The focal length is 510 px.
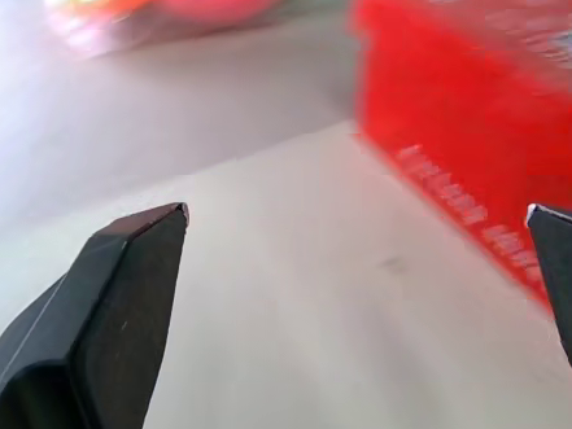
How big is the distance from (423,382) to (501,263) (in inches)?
2.72

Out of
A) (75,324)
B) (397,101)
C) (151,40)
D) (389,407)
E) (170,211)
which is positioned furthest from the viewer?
(151,40)

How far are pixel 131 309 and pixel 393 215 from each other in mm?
182

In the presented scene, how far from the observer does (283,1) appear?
1.151 feet

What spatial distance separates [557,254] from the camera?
92 mm

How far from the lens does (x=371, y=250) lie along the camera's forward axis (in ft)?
0.740

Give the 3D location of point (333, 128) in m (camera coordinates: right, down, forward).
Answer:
(0.028, -0.049, 0.289)

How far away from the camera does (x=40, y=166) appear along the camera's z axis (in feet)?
0.885

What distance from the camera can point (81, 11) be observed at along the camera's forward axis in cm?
32.8

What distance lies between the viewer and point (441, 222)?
23.8cm

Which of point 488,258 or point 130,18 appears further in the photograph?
point 130,18

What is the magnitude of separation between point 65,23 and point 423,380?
0.327 m

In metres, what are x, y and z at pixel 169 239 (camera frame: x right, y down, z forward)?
(-0.021, 0.004, 0.094)

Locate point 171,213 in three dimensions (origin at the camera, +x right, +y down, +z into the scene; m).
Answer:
(-0.021, 0.000, 0.096)

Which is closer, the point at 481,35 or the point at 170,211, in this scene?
the point at 170,211

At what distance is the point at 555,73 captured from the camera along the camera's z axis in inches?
7.09

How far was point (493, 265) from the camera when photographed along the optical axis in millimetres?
220

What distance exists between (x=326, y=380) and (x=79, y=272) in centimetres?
12.8

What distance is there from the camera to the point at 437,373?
183 millimetres

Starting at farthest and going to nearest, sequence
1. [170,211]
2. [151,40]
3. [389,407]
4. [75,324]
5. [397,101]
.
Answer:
1. [151,40]
2. [397,101]
3. [389,407]
4. [170,211]
5. [75,324]

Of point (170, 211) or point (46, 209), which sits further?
point (46, 209)

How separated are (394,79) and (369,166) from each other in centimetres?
4.8

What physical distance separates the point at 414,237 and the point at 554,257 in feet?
0.457
